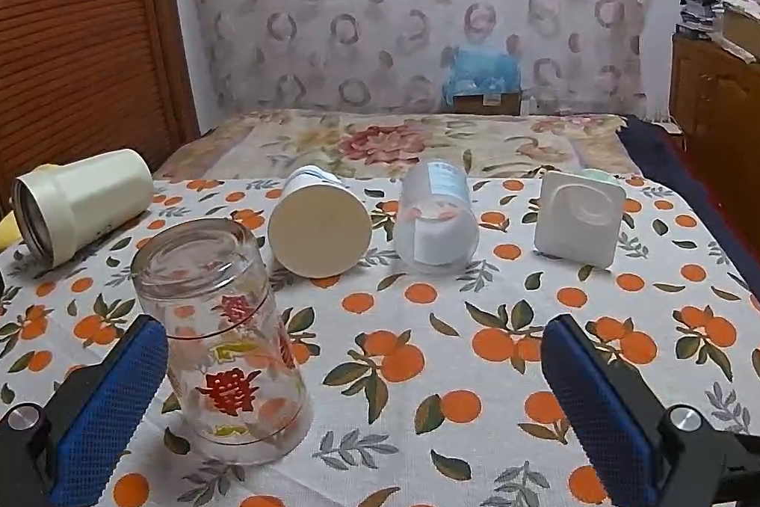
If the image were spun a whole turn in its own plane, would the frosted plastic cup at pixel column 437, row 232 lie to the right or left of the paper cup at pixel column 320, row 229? right
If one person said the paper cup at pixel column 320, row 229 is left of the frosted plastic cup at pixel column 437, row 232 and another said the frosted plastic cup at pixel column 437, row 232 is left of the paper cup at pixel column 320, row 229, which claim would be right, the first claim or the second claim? the first claim
